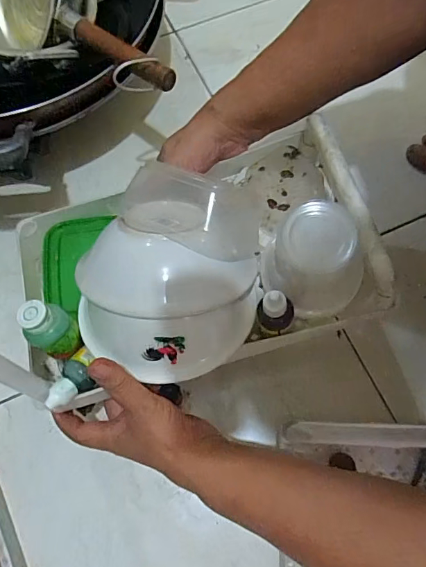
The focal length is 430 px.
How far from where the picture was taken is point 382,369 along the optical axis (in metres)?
0.47

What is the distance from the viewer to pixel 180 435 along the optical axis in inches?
12.53

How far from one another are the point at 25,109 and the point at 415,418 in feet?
1.60

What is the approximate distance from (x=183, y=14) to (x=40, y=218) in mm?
410

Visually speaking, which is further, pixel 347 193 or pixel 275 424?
pixel 275 424

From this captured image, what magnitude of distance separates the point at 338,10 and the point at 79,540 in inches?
20.08

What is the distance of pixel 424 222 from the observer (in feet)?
1.73

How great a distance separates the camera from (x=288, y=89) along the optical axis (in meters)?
0.37

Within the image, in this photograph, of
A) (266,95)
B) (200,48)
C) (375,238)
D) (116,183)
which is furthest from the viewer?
(200,48)

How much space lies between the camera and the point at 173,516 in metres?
0.42

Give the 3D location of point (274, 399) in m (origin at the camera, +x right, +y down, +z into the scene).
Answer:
(0.066, 0.124, 0.461)

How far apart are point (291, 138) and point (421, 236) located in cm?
21.4

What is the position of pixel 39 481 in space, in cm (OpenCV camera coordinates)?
(-17.4, 19.9, 43.4)

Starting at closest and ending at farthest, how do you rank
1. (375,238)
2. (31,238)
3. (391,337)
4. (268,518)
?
(268,518)
(375,238)
(31,238)
(391,337)

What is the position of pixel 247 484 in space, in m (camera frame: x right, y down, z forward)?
(0.024, 0.138, 0.296)

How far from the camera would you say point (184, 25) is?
63.4 cm

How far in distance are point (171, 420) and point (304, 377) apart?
7.86 inches

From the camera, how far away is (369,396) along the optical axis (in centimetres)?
46.0

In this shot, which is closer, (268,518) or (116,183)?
(268,518)

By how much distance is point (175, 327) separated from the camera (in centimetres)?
31.8

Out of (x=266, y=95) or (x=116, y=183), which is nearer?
(x=266, y=95)

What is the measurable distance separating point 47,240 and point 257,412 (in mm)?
276

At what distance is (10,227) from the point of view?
1.730 ft
